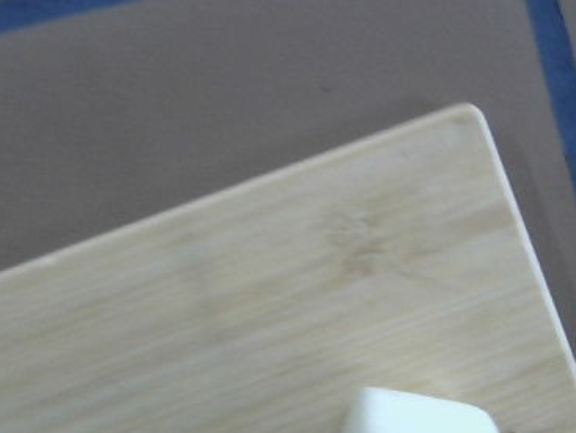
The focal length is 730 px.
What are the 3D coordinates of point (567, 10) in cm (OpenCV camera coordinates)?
(8.0, -5.9, 21.1)

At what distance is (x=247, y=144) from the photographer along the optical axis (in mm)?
208

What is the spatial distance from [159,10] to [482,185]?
10.3cm

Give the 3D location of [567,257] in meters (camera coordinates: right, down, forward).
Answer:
(0.080, 0.012, 0.207)

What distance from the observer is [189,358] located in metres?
0.191

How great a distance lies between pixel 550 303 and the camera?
0.634 feet

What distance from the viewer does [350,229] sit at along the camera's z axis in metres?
0.193

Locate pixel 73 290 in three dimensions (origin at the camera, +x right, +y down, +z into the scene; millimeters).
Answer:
(-56, 19, 192)

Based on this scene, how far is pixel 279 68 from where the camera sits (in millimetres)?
209

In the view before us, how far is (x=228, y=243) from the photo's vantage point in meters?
0.192

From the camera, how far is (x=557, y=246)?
20.7 centimetres

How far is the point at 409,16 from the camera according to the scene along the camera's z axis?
21.0 centimetres

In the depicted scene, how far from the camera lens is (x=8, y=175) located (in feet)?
0.681

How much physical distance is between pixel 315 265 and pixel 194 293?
33mm

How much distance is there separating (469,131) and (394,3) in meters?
0.045

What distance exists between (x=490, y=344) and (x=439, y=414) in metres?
0.029

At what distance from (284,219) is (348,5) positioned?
66mm

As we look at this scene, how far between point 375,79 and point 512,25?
42 mm
